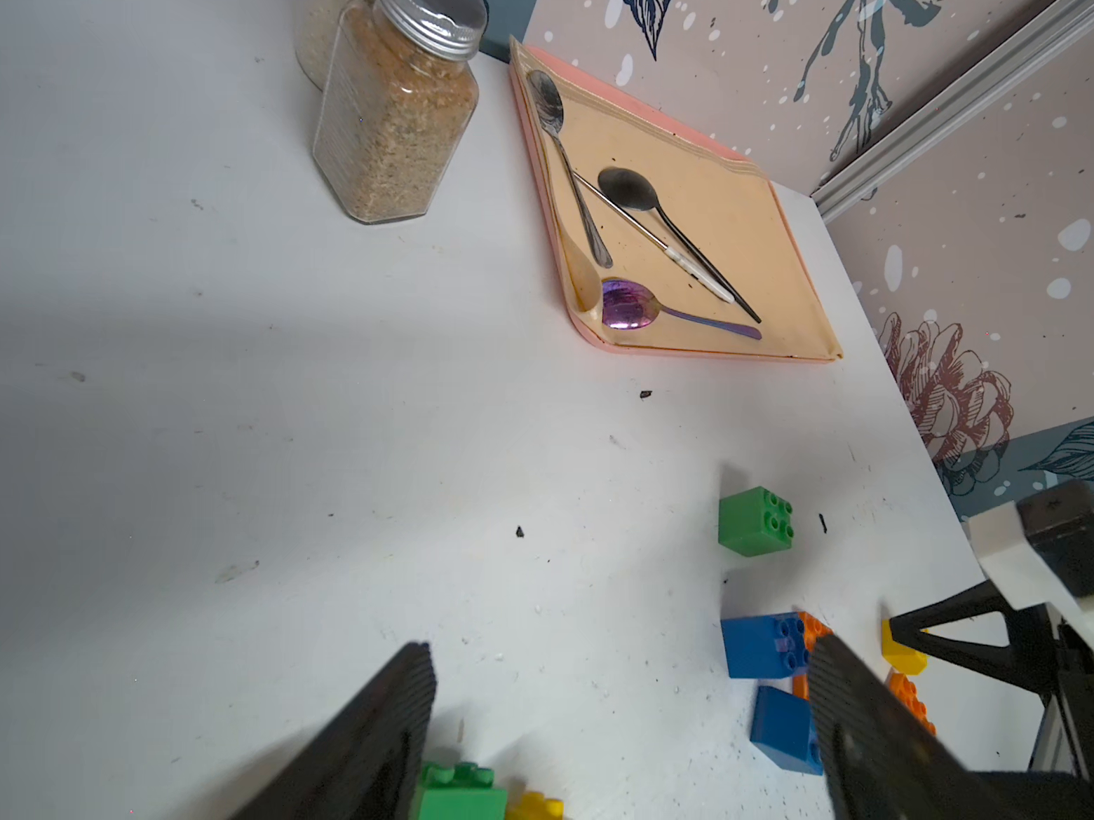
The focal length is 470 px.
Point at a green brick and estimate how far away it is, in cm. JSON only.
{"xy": [756, 514], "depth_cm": 32.0}
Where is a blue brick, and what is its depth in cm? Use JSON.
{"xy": [784, 736], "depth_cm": 27.9}
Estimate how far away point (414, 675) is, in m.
0.087
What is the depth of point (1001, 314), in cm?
64.5
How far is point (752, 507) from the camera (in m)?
0.325
